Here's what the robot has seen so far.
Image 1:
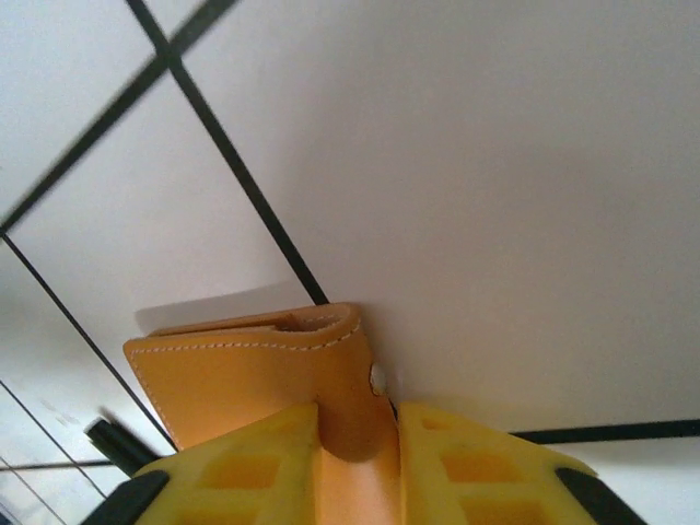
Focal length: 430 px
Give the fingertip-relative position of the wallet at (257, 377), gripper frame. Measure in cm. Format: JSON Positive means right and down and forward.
{"right_cm": -2.3, "down_cm": -0.7, "forward_cm": 0.8}
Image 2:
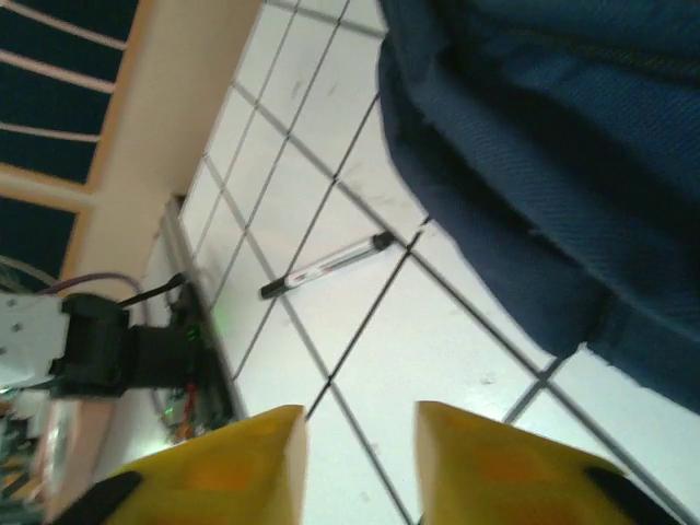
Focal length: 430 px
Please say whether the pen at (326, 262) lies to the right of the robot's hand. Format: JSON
{"estimate": false}
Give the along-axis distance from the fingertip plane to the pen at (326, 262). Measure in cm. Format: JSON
{"estimate_cm": 20.1}
